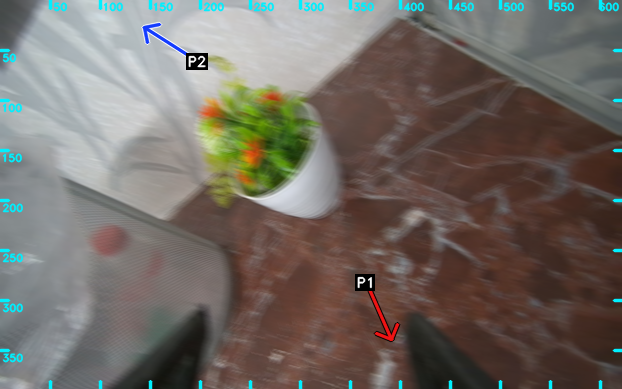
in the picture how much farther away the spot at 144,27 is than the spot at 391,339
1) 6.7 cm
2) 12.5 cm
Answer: 2
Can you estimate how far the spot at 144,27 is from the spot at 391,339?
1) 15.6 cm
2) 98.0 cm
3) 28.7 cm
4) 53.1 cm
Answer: 4
